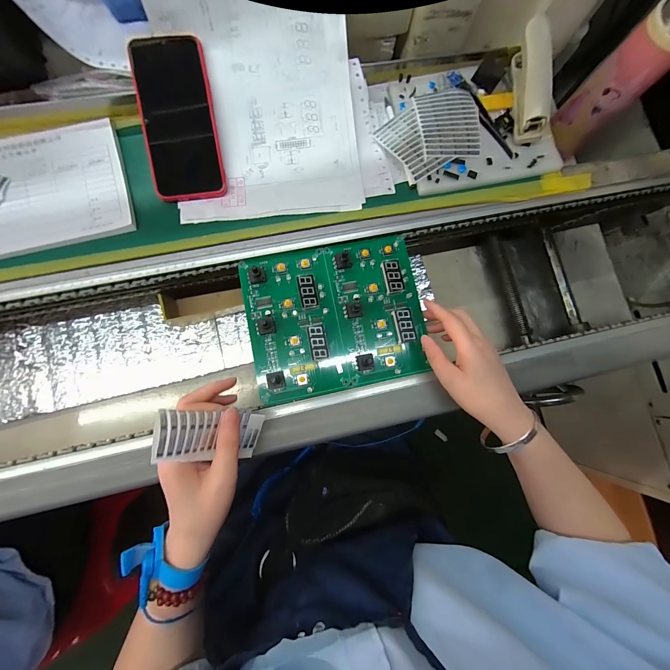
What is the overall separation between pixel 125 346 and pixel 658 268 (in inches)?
33.72

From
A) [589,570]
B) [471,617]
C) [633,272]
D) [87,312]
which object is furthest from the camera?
[633,272]

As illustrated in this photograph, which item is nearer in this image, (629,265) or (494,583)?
(494,583)

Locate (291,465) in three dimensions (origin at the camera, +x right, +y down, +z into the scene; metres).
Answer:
(-0.064, 0.193, 0.437)

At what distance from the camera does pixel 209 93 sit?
32.4 centimetres

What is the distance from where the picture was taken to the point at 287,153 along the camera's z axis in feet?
1.15

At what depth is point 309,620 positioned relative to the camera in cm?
22.2

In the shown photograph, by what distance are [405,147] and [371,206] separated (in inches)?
3.19

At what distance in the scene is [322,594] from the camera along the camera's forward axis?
24.4 cm

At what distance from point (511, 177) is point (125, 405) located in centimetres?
58.7

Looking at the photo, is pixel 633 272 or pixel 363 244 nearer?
pixel 363 244

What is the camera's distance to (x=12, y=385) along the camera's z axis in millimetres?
398

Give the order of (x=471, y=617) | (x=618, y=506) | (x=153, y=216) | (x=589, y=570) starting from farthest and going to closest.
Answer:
(x=618, y=506) > (x=153, y=216) > (x=589, y=570) > (x=471, y=617)

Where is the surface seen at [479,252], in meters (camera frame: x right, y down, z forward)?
(0.234, -0.133, 0.477)

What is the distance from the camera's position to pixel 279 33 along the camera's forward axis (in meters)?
0.33

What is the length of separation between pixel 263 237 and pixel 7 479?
1.142ft

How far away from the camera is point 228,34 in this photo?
1.053 ft

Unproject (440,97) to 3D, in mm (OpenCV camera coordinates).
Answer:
(129, -291, 361)

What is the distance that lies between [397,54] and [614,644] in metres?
0.64

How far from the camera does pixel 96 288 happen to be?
0.33 metres

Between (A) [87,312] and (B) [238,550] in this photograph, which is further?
(A) [87,312]

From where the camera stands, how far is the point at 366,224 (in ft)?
1.15

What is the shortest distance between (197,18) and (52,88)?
17.4 cm
